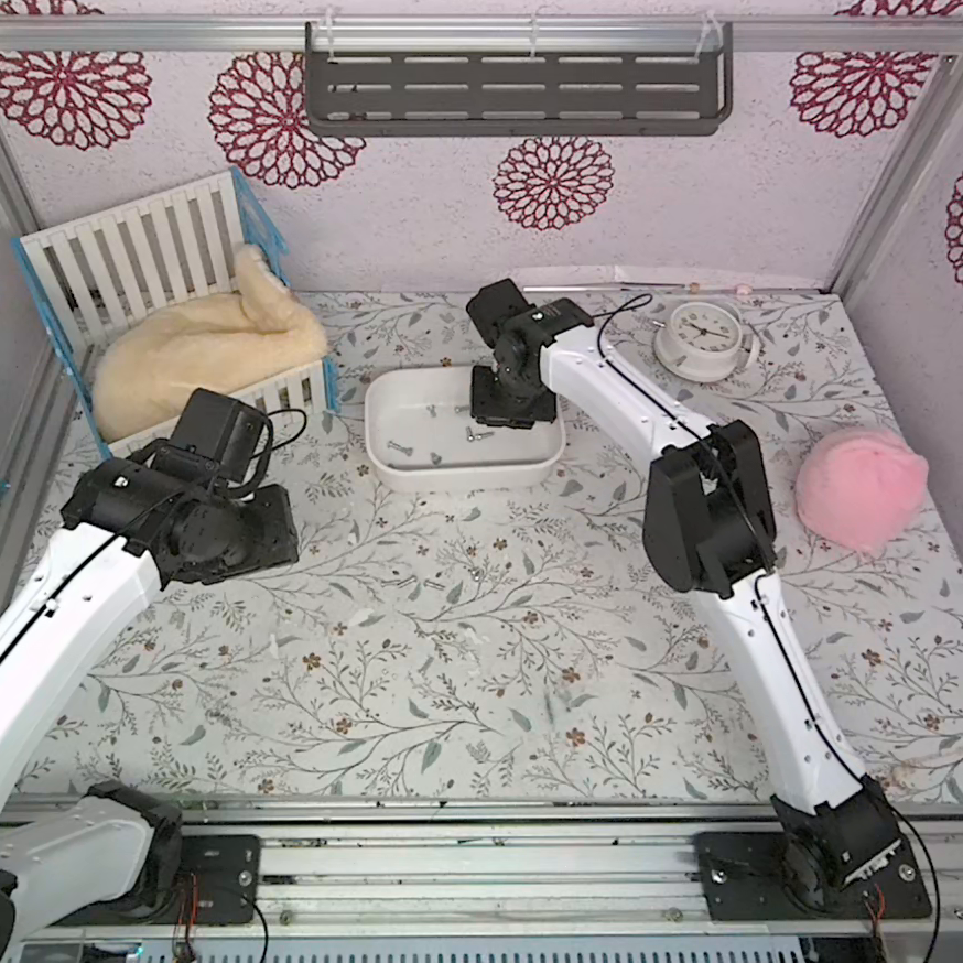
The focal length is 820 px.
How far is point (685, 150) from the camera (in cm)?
111.9
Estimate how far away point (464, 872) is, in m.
0.77
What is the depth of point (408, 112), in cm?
95.0
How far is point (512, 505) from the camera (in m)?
1.01
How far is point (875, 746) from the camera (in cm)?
83.3
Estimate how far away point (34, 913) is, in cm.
51.6
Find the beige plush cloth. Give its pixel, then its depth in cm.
(157, 359), 103.6 cm
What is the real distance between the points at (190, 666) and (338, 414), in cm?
36.6
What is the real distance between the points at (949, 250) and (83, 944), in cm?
121.8
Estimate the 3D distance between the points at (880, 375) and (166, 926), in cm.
109.2
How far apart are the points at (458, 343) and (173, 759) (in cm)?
64.0
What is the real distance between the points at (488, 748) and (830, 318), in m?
0.81
